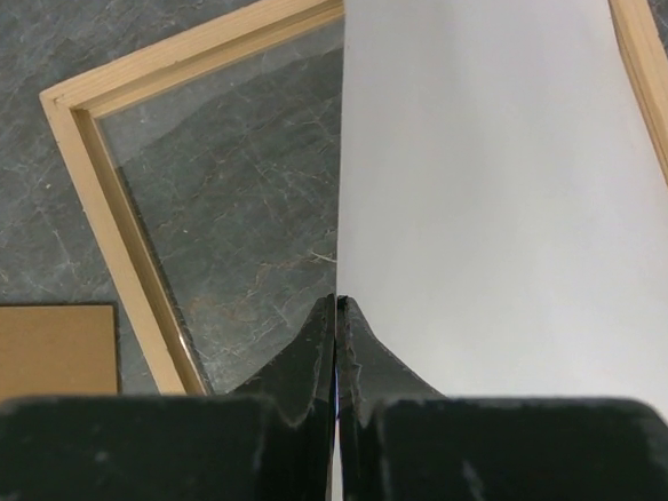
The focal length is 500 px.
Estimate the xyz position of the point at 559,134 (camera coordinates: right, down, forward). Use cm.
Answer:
(12.8, -6.6, 27.6)

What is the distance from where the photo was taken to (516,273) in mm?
279

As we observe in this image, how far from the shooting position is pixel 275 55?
11.55 inches

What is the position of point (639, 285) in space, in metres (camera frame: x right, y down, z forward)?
(0.178, 0.020, 0.282)

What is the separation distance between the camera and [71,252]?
30.2cm

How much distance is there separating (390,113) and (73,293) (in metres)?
0.22

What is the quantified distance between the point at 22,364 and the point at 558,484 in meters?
0.35

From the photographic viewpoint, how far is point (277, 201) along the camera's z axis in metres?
0.30

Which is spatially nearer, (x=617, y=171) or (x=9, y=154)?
(x=617, y=171)

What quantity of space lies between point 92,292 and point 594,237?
0.983 feet

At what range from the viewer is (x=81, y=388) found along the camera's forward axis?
30.4 centimetres

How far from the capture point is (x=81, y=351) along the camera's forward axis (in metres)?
0.30

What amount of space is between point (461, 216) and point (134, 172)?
19.5 cm

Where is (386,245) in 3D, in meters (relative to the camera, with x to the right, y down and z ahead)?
(0.029, -0.003, 0.274)

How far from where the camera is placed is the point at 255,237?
0.30 meters

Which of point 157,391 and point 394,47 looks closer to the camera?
point 394,47

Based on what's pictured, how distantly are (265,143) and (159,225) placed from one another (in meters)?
0.08

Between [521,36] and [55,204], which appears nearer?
[521,36]

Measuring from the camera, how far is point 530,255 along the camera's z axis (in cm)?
27.9

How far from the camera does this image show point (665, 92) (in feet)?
0.88

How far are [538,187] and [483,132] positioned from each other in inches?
1.74
